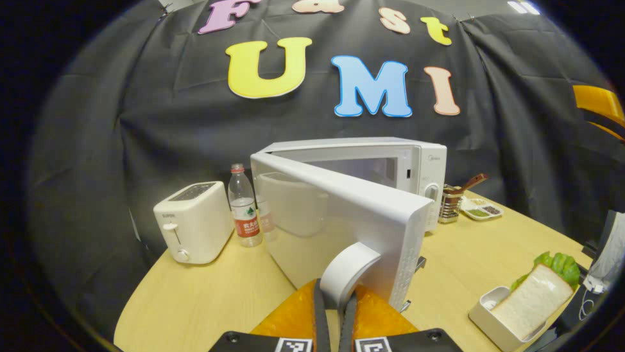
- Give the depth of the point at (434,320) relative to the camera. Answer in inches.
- ~8.3 inches
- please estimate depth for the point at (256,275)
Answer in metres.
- ~0.400 metres
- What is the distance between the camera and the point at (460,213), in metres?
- ~0.596 metres
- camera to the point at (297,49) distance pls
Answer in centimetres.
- ~69.2 centimetres
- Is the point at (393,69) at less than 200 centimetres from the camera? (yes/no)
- yes
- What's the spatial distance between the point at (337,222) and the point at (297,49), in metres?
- ~0.838 metres
